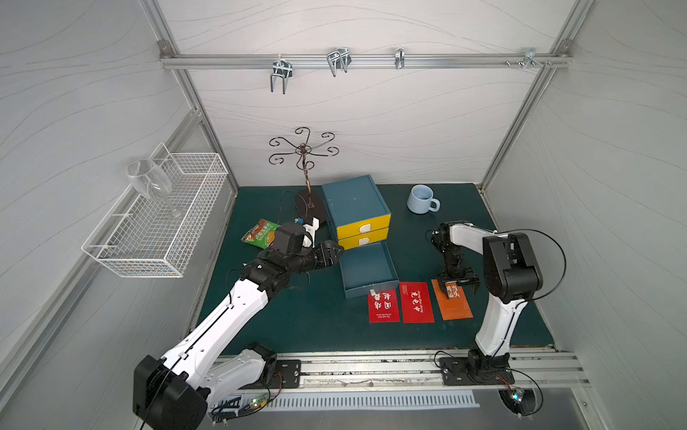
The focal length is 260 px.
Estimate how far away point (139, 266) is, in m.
0.566
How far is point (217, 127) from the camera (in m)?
1.015
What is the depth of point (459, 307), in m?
0.882
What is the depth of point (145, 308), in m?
0.712
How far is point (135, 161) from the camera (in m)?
0.591
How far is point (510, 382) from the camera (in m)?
0.738
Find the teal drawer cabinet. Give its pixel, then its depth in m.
(358, 214), 0.851 m
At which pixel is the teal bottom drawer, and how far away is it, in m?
(364, 270), 0.958 m
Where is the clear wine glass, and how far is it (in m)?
(156, 184), 0.629 m
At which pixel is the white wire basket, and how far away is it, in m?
(162, 234), 0.682 m
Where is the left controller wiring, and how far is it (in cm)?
(223, 409), 69.8 cm
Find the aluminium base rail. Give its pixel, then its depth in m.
(323, 373), 0.762 m
